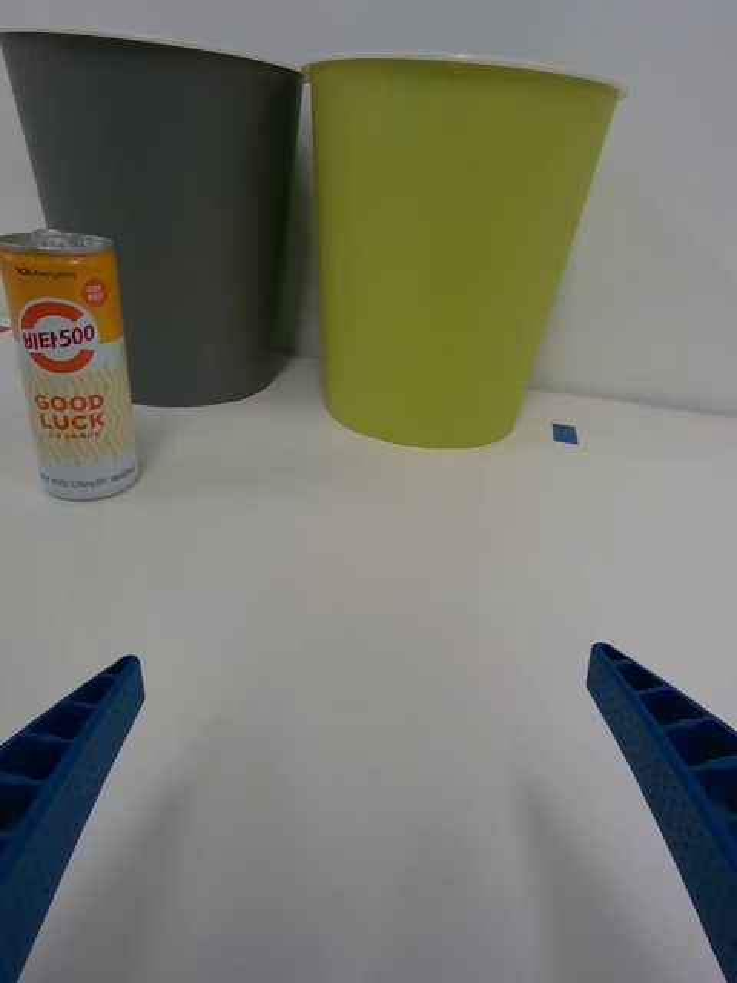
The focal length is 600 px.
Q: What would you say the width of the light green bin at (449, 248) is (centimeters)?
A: Around 16.8cm across.
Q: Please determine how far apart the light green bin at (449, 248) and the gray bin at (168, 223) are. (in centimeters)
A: 18.2cm or so.
